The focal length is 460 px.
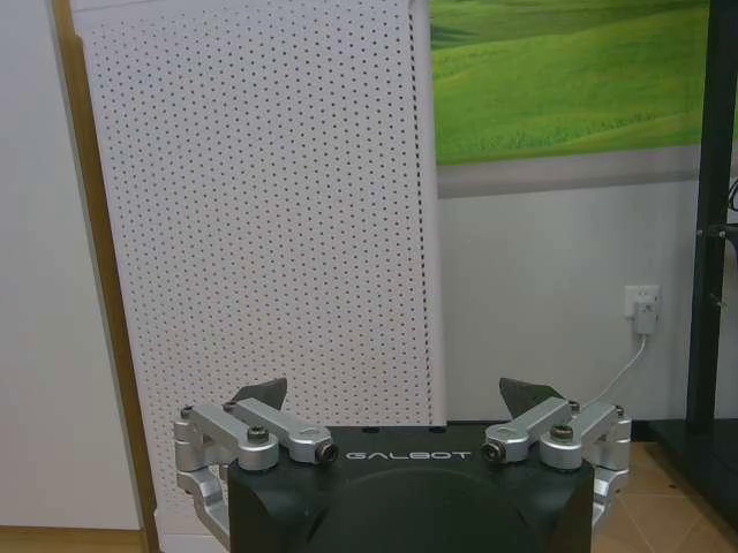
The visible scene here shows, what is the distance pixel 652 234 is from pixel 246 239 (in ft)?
3.258

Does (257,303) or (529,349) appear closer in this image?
(257,303)

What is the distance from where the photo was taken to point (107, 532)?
0.936 metres

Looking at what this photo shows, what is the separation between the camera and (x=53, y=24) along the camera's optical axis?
732 millimetres

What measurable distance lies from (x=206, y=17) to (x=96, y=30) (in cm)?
18.0

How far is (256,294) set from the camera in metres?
0.744

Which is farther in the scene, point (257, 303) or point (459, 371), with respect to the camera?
point (459, 371)

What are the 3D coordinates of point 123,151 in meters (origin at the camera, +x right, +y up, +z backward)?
(-0.398, 0.217, -0.723)

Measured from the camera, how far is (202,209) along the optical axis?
72.6cm

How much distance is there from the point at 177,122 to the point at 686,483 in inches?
51.73

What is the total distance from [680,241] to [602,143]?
31.6 cm

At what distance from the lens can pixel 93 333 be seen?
825mm

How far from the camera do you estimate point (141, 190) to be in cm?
73.3

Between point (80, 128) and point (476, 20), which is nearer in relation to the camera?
point (80, 128)

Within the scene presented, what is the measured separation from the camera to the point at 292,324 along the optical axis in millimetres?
745

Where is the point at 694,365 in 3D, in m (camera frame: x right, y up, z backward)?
(0.759, -0.186, -1.056)

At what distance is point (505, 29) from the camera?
42.63 inches
